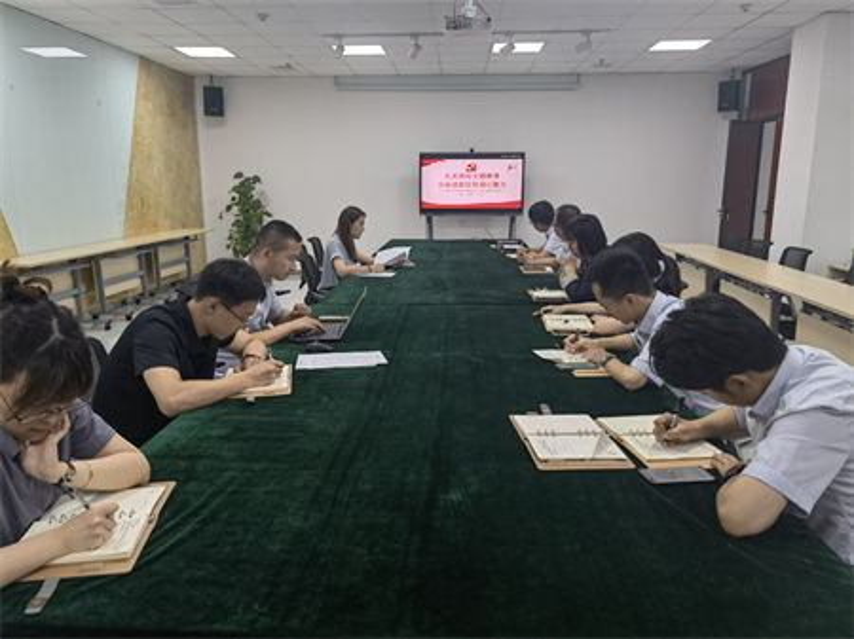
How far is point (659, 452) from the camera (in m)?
1.66
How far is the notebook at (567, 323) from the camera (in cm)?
307.5
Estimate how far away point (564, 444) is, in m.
1.73
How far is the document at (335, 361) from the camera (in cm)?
243.7
